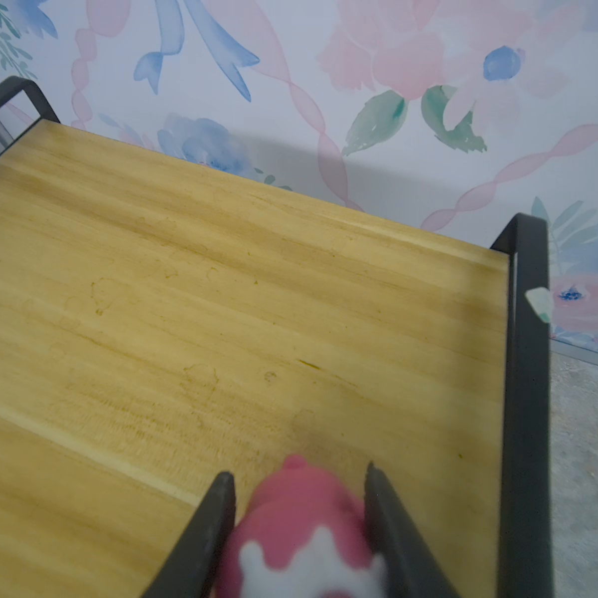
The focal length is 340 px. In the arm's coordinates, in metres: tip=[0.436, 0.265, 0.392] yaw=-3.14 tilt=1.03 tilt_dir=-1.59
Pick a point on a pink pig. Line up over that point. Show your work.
Pink pig: pixel (298, 551)
Where the gripper would land: (293, 489)
Offset right in the picture ≈ 0.001 m
Offset up in the picture ≈ -0.012 m
Picture right, in the arm's axes = (cos(yaw), sin(yaw)) = (cos(-3.14), sin(-3.14)) = (-1.000, -0.002)
Picture up, in the arm's axes = (-sin(yaw), cos(yaw)) = (0.002, -1.000)
Move = offset right * picture right + offset up * picture up = 0.001 * (-1.000, -0.002) + (-0.012) * (0.002, -1.000) = (-0.001, 0.012) m
Target = tip + move = (0.436, 0.265) + (-0.001, 0.012) = (0.435, 0.277) m
Distance to move = sqrt((-0.001)^2 + 0.012^2) = 0.012 m
Already lined up (within 0.02 m)? 0.012 < 0.02, so yes
